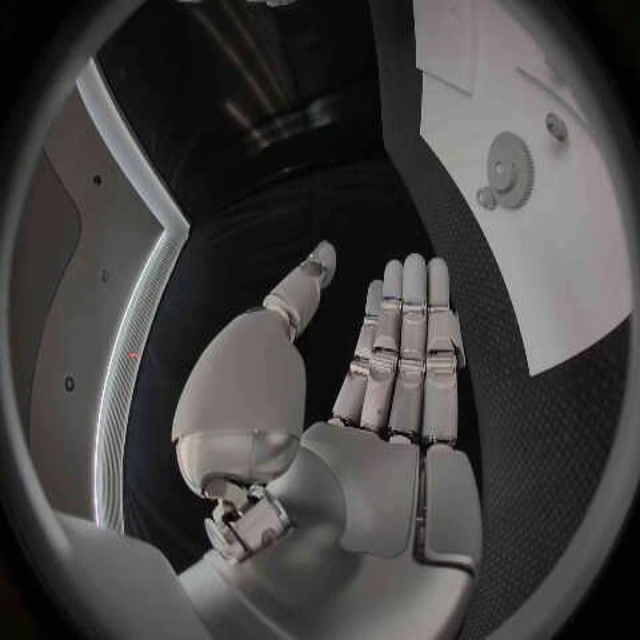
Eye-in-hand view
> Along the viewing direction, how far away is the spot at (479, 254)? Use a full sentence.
The camera sees the spot at (479, 254) at a depth of 16.5 centimetres.
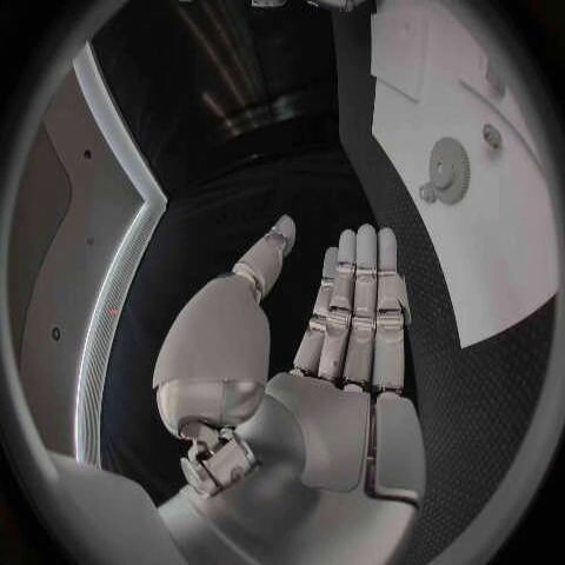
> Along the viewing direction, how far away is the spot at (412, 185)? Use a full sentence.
The camera sees the spot at (412, 185) at a depth of 16.3 centimetres.
